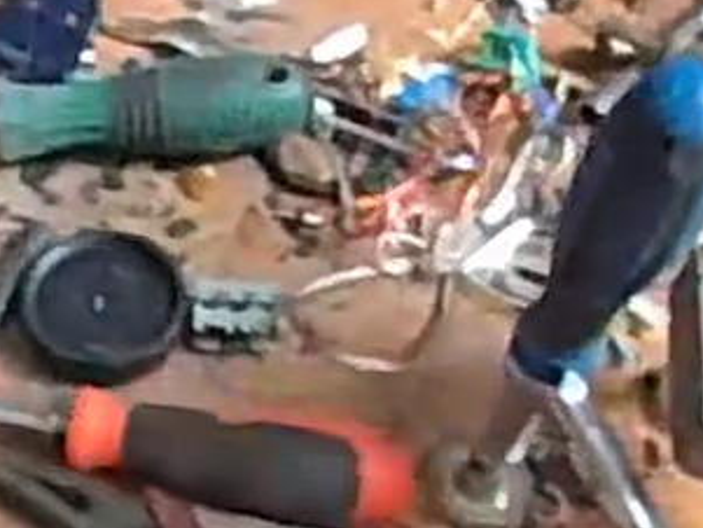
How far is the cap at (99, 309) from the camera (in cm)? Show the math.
Edge pixels: (9, 309), (188, 309)
Physical span ≈ 5.8 cm
Span in the image = 188 - 9 = 179 px
Focal length ≈ 1670 px
Depth = focal length × physical span / span in the image = 1670 × 5.8 / 179 = 54.1 cm
